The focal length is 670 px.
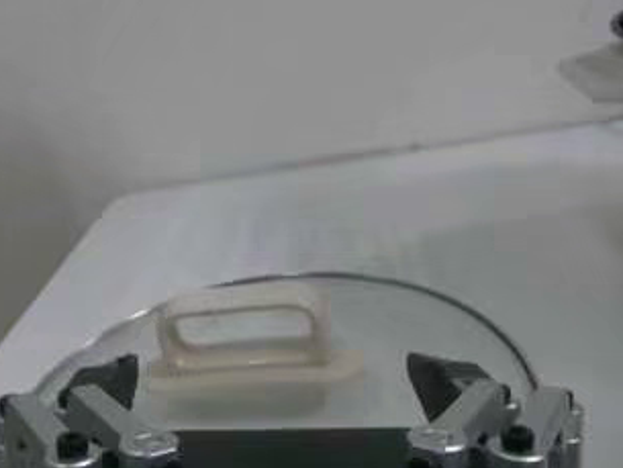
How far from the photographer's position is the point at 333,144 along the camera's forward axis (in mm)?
727

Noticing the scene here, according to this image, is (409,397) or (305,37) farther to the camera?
(305,37)

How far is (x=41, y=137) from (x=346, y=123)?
0.339m

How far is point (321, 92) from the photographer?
27.78 inches

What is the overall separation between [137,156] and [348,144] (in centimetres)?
23.3

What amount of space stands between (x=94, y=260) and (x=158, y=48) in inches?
9.74

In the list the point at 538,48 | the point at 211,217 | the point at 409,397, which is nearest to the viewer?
the point at 409,397

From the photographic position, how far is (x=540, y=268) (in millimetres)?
457

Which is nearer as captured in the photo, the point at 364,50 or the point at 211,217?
the point at 211,217

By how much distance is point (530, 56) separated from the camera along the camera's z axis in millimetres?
692

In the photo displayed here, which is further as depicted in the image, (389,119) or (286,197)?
(389,119)

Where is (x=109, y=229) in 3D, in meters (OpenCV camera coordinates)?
(-0.200, -0.004, 0.643)

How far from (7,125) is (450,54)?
48.6 cm

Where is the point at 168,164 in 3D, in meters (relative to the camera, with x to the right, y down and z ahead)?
(-0.161, -0.078, 0.736)

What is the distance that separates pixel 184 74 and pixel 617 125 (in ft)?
1.452

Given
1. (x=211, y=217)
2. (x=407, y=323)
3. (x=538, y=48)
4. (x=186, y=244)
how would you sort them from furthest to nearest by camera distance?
(x=538, y=48)
(x=211, y=217)
(x=186, y=244)
(x=407, y=323)

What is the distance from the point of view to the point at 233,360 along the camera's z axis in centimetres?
34.7

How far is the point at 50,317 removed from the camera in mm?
488

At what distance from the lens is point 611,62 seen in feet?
1.227

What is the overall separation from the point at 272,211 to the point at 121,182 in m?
0.221

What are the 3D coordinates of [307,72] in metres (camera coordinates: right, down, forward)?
(-0.006, -0.168, 0.697)

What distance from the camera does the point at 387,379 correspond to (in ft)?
1.219

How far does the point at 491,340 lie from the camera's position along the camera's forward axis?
388mm
